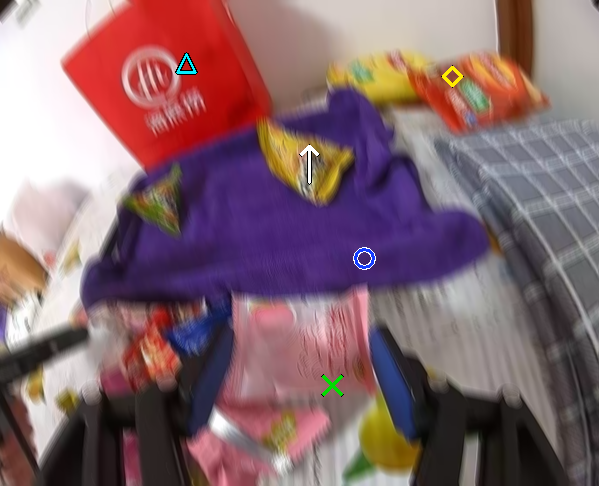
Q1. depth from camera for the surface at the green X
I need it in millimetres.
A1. 107 millimeters

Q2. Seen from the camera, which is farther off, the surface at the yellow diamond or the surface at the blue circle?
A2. The surface at the yellow diamond

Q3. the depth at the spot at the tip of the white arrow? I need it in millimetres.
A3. 231 millimeters

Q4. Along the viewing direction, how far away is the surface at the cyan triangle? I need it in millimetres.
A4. 260 millimeters

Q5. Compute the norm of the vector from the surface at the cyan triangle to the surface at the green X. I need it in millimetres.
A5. 362 millimeters

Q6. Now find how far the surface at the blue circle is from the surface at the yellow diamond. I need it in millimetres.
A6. 257 millimeters

